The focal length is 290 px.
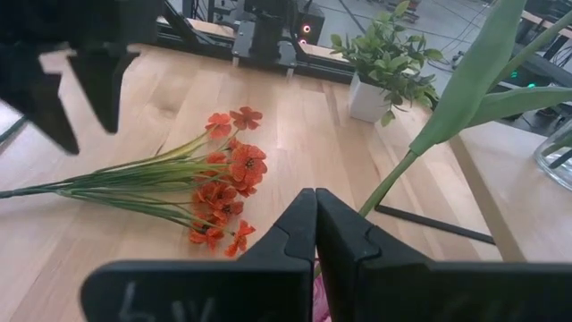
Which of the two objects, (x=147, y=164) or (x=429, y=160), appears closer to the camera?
(x=147, y=164)

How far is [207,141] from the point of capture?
1.218 ft

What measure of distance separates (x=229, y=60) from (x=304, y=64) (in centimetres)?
14.7

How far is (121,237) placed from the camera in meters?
0.254

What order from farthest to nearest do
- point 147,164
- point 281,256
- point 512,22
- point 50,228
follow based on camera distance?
point 147,164 > point 50,228 > point 512,22 > point 281,256

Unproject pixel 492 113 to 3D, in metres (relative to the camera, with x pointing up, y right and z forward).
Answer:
(0.027, 0.121, 0.167)

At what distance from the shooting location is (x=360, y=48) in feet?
1.405

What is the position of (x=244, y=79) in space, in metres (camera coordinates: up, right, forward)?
(0.144, -0.073, 0.515)

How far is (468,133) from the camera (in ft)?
0.743

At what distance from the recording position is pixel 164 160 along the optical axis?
0.995 feet

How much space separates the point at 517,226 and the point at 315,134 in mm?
304

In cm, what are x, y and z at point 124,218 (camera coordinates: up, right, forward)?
(-5.4, -14.9, 26.8)

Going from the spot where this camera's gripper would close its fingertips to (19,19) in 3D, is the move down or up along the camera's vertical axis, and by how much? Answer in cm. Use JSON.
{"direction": "up", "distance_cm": 10.9}

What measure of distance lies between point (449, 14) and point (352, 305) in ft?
15.966

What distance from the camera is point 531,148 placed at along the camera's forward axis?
0.230 m

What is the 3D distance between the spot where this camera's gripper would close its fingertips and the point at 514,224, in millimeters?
125

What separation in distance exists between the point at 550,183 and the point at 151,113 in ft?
1.370

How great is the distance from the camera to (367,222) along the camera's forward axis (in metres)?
0.079

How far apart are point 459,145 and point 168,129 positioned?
32.5cm

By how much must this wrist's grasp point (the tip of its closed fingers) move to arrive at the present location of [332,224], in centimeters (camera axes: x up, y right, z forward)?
(0.1, 0.2, -3.1)

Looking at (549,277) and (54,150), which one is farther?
(54,150)

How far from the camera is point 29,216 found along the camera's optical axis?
9.79 inches

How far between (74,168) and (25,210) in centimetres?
5.8

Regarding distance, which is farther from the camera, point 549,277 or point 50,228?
point 50,228

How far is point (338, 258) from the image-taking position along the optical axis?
73 mm

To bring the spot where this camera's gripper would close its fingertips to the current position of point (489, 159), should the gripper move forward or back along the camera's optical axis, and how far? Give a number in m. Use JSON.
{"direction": "forward", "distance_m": 0.094}

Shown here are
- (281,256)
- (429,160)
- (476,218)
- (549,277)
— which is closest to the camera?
(549,277)
